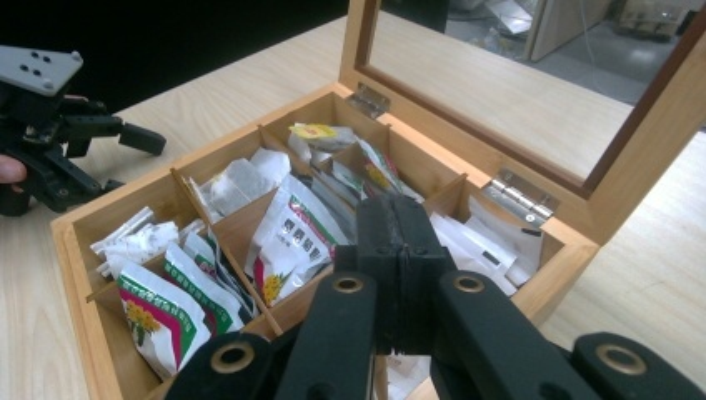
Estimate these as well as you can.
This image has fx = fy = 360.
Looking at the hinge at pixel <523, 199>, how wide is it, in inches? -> Somewhere near 0.8 inches.
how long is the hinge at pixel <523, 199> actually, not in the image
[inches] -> It comes to about 1.5 inches.
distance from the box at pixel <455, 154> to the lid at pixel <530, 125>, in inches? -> roughly 1.8 inches
